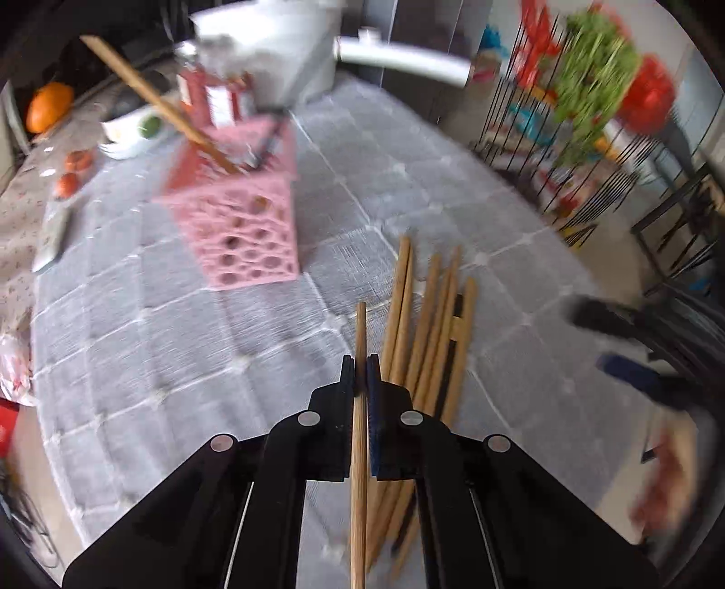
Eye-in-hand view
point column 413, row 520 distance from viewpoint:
0.129 metres
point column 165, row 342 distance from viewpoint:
0.169 metres
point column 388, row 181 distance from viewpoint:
0.273 metres
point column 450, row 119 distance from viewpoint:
1.021 metres
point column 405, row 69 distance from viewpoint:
0.311 metres
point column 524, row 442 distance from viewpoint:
0.158 metres
